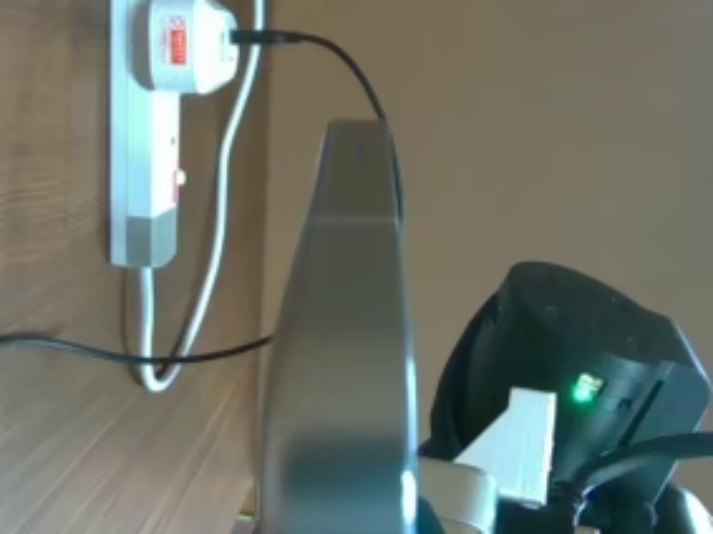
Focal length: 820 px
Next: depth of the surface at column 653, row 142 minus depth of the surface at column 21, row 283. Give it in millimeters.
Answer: 442 millimeters.
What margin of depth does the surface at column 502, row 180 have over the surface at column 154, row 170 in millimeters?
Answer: 372 millimeters.
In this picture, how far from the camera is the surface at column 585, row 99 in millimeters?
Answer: 788 millimeters.
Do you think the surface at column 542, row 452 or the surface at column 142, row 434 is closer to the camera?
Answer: The surface at column 542, row 452.
